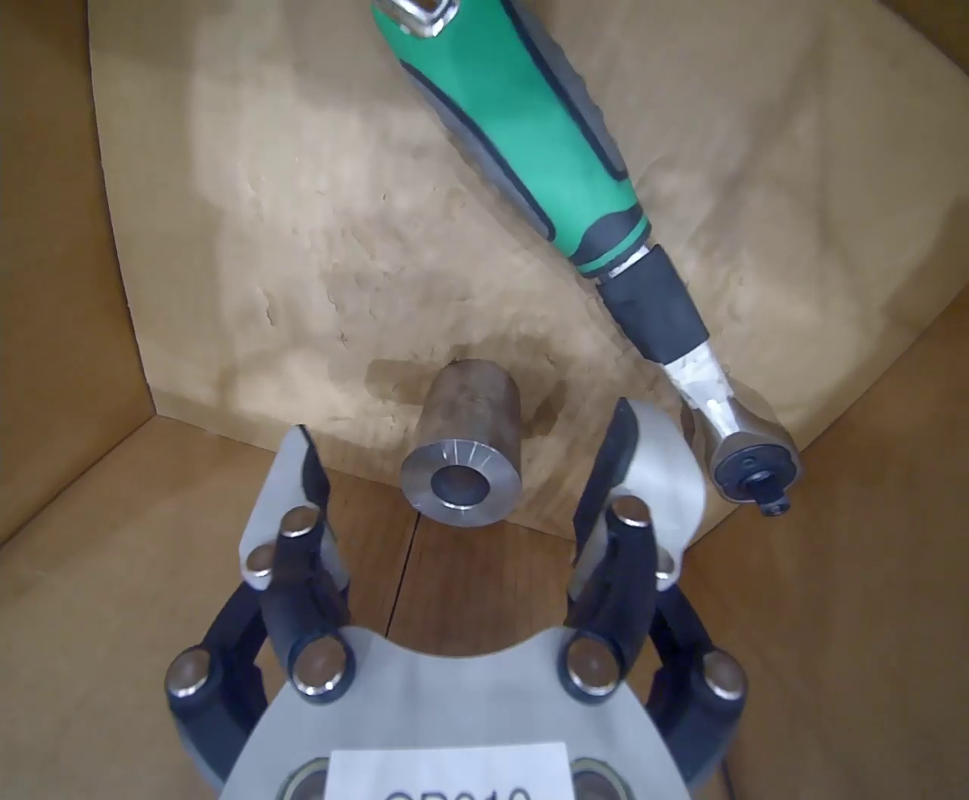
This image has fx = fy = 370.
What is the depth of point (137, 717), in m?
0.101
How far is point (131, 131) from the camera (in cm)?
11.0
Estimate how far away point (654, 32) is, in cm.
8.7
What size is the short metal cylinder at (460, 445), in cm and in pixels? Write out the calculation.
Real span ≈ 6.1 cm
Endpoints: (460, 360), (460, 526)
Span in pixels = 526 - 360 = 166 px
